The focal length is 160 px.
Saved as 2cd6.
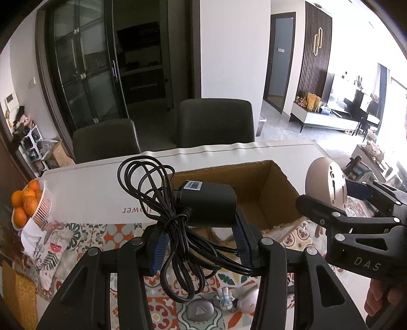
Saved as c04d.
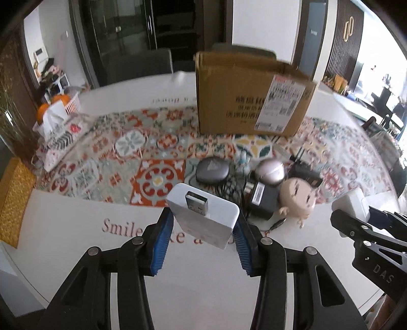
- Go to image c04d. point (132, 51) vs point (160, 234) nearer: point (160, 234)
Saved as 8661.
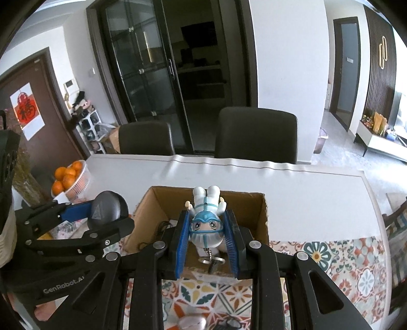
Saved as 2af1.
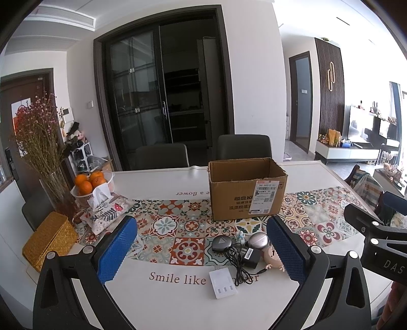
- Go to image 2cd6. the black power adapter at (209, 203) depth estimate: 4.1 inches
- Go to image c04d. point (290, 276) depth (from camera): 6.8 inches
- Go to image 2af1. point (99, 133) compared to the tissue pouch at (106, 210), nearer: the tissue pouch at (106, 210)
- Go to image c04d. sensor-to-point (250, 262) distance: 2.5 inches
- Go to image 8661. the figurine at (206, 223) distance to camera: 4.3 inches
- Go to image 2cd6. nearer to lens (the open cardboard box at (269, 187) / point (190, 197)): point (190, 197)
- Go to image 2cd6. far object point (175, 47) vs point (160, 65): point (160, 65)
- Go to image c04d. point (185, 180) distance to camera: 10.9 inches
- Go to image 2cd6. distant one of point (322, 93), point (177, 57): point (322, 93)
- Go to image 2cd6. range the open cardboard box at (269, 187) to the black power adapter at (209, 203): 11.2 inches
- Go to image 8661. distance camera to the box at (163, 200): 13.7 inches
